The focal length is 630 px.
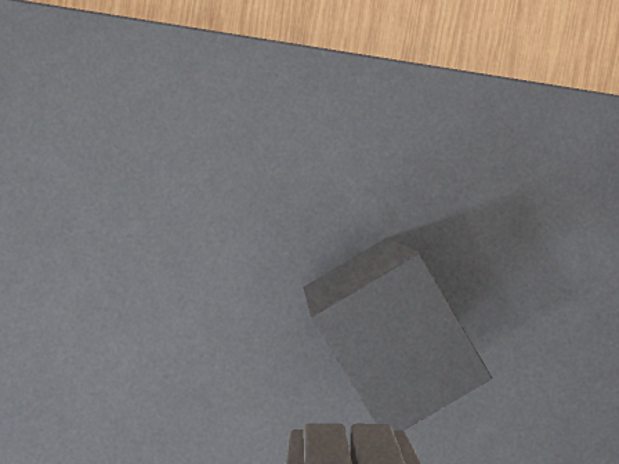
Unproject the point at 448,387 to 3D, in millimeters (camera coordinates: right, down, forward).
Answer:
(66, 75, 305)

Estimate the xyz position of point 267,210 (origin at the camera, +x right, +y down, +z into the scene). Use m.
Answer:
(-0.026, -0.013, 0.390)

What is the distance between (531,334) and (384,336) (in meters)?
0.146

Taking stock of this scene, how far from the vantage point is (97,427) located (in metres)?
0.394

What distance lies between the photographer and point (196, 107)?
384 millimetres

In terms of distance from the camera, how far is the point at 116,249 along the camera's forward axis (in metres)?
0.387

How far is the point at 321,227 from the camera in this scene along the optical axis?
1.287 feet

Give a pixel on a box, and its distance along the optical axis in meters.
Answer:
(395, 334), 0.302 meters

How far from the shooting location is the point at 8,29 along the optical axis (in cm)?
37.6

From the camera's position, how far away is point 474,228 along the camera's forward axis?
1.303ft

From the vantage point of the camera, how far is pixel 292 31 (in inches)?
48.57

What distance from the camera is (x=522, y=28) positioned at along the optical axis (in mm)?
1255
